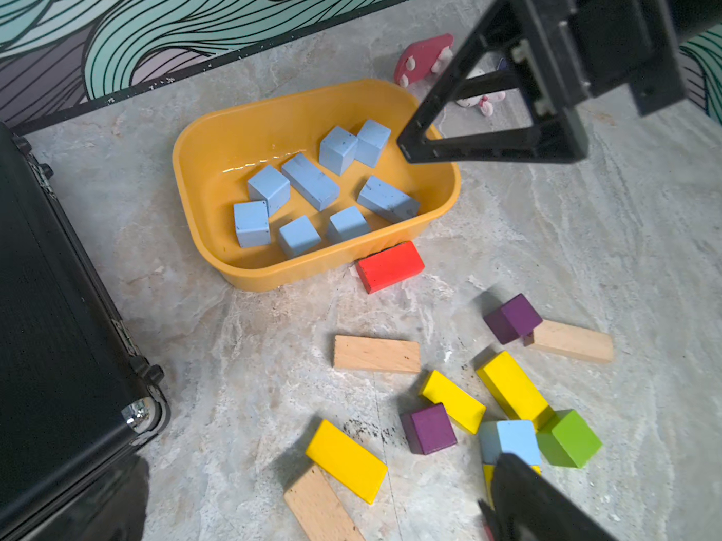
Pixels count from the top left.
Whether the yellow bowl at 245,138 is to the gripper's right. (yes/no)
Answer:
no
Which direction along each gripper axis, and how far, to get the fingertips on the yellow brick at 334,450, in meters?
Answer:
0.011 m right, then 0.151 m down, then 0.117 m forward
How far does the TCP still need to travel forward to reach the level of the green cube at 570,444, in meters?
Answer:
0.119 m
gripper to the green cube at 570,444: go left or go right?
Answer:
right
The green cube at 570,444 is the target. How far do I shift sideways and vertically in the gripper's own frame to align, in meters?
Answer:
0.195 m right, then 0.147 m down
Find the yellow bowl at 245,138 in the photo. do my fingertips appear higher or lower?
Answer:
lower
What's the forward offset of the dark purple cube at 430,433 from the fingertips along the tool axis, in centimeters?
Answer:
12.0 cm
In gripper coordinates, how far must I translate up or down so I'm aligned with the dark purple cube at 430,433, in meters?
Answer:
0.136 m down
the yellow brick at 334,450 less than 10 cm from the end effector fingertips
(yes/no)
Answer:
no
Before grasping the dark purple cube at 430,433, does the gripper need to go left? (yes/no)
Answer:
no
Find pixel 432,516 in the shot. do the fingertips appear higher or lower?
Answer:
higher
